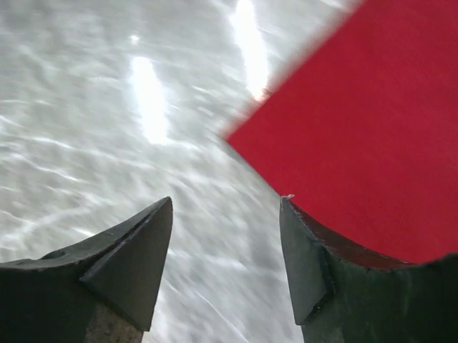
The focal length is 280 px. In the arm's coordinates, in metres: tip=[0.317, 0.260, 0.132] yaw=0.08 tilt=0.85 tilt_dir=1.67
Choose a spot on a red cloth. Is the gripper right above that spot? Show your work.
Red cloth: at (355, 137)
Spot straight below the gripper: (233, 185)
Gap right in the image ≈ 0.110 m
Gap up in the image ≈ 0.044 m
Image right, in the arm's axes = (cos(yaw), sin(yaw)) = (cos(0.08), sin(0.08)) = (0.997, 0.080)
Image up, in the arm's axes = (-sin(yaw), cos(yaw)) = (-0.080, 0.997)
Move = gap right * image right + gap up * image up = 0.110 * (0.997, 0.080) + 0.044 * (-0.080, 0.997) = (0.106, 0.053) m
New position = tip + move = (0.317, 0.260) + (0.106, 0.053) = (0.423, 0.313) m
Length of the move = sqrt(0.106^2 + 0.053^2) = 0.119 m
Lined up (within 0.02 m)? 0.119 >= 0.02, so no
